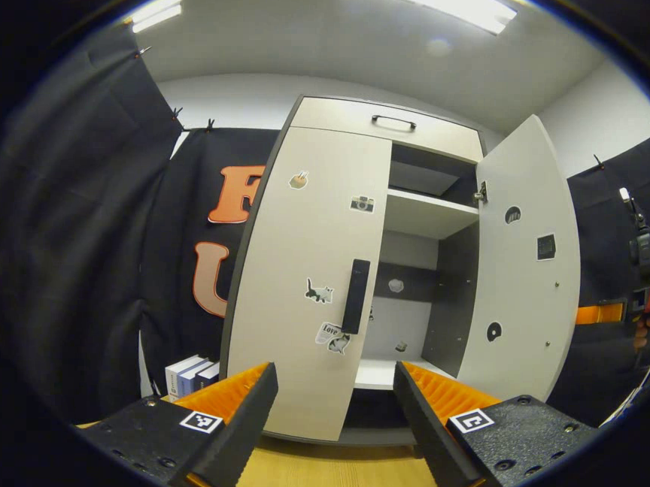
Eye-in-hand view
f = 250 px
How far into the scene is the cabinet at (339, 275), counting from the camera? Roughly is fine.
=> 442 mm
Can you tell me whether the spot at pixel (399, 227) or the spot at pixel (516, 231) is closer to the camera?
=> the spot at pixel (516, 231)
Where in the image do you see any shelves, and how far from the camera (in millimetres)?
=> (426, 210), 515 mm
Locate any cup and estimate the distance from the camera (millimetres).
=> not visible
